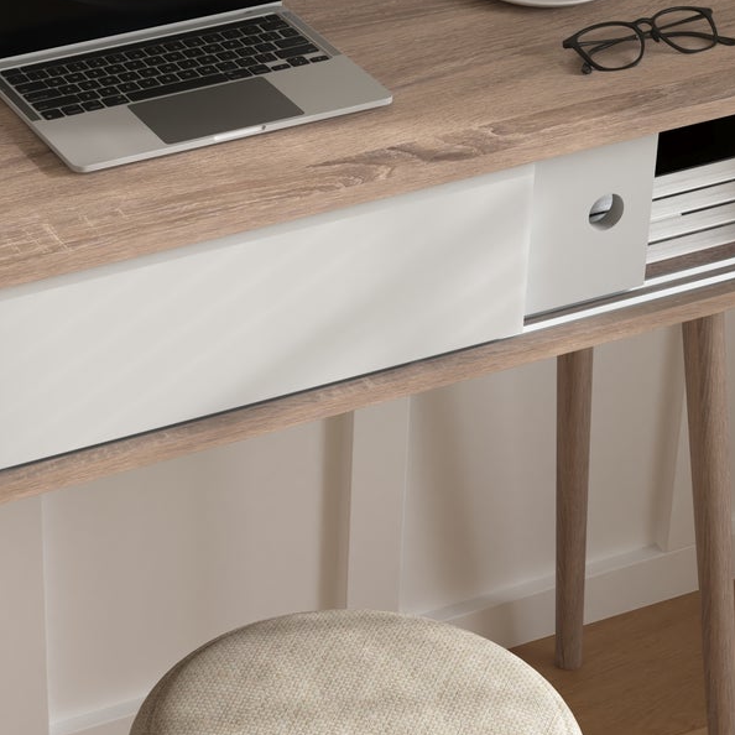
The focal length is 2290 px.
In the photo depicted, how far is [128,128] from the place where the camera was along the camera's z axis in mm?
1628

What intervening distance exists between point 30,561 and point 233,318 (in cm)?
54

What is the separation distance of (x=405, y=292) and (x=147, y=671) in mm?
693

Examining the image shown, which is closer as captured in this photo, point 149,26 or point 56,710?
point 149,26

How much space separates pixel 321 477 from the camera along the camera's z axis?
2197 mm

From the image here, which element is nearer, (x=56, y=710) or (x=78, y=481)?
(x=78, y=481)

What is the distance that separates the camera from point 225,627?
2.22 meters

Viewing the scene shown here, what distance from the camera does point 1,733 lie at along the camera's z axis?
2.14 metres

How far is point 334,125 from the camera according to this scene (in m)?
1.65

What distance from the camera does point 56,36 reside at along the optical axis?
5.67 feet

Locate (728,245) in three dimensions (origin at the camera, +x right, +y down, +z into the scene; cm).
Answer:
(28, -10, 185)

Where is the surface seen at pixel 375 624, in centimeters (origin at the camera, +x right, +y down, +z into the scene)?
(1, 20, 177)

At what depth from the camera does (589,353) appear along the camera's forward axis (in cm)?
219

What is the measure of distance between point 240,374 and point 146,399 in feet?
0.24

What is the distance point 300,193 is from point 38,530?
59cm

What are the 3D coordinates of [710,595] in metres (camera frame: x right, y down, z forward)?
(0.31, 0.21, 2.10)

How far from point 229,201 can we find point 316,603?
798 millimetres

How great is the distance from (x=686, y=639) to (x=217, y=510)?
58 centimetres

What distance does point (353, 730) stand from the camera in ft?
5.41

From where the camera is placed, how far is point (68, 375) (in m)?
1.55
